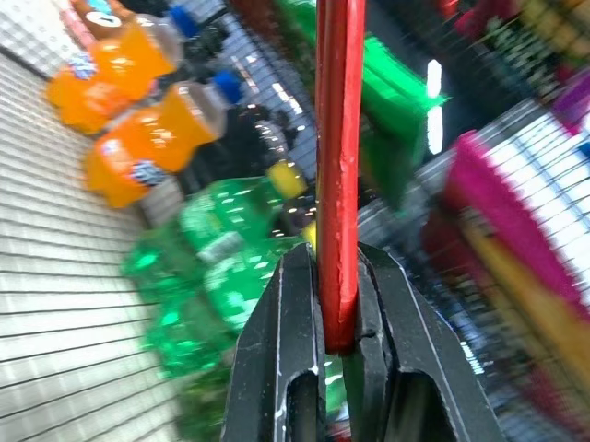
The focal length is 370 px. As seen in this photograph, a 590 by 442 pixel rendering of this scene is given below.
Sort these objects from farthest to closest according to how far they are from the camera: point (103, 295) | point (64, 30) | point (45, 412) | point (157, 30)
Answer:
1. point (64, 30)
2. point (157, 30)
3. point (103, 295)
4. point (45, 412)

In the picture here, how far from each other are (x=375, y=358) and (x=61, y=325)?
226 millimetres

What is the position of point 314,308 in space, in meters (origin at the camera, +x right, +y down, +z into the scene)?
(0.004, 0.017, 0.069)

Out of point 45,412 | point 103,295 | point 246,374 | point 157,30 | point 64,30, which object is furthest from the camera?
point 64,30

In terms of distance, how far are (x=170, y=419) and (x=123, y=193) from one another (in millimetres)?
183

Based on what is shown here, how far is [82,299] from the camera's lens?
24.6cm

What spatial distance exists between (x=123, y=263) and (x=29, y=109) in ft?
0.567

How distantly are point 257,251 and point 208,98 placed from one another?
0.533 feet

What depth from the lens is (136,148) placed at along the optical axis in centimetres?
30.3

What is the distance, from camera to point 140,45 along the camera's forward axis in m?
0.331

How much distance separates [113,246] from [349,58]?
0.311m

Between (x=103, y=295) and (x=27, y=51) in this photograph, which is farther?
(x=27, y=51)

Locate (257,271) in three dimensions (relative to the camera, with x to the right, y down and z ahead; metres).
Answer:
(-0.024, 0.034, 0.245)

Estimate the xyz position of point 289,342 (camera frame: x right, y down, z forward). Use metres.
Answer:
(-0.001, 0.021, 0.062)

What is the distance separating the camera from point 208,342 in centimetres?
24.8

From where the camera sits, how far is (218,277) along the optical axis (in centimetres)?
25.0

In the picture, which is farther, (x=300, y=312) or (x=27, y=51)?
(x=27, y=51)

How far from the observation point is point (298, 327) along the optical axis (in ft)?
0.211

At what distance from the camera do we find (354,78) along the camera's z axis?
6.2 cm

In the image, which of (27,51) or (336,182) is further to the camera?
(27,51)

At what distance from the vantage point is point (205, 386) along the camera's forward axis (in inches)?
10.13

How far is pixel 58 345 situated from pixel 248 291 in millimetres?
115

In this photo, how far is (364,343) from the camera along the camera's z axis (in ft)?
0.210
